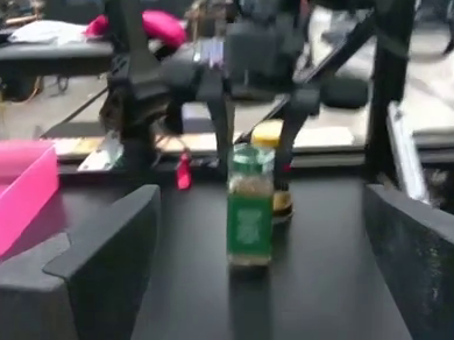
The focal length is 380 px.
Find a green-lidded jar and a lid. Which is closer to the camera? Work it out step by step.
Green-lidded jar: at (250, 176), depth ≈ 33.1 cm
Lid: at (265, 134), depth ≈ 40.3 cm
Depths: 33.1 < 40.3
Closer to the camera: green-lidded jar
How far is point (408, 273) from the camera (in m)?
0.085
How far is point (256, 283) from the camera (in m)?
0.357
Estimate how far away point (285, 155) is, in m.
0.339
